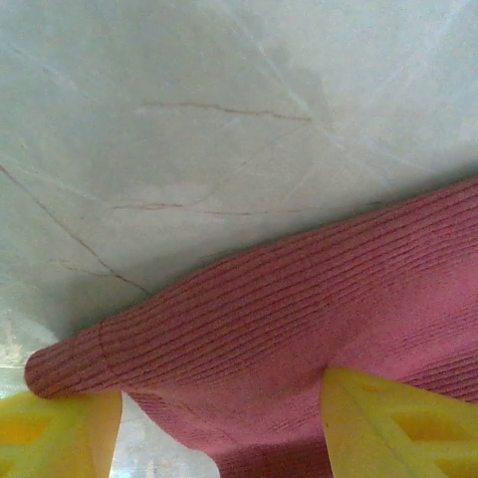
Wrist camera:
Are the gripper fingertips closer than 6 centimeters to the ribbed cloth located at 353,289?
yes
